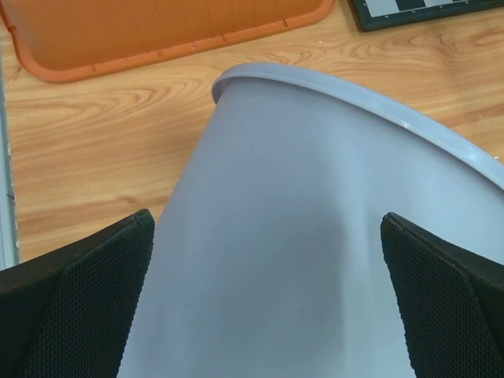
**Question:** Fingertips to the grey bin at x=267, y=302, what's the distance? Use cm.
**Answer:** Roughly 4.5 cm.

**Question:** Which way is the orange tub at x=103, y=14 from the gripper, left or right?
**Answer:** Left.

**Question:** How far must the end effector move forward until its tips are level with the orange tub at x=103, y=14? Use cm.
**Answer:** Roughly 27.1 cm.

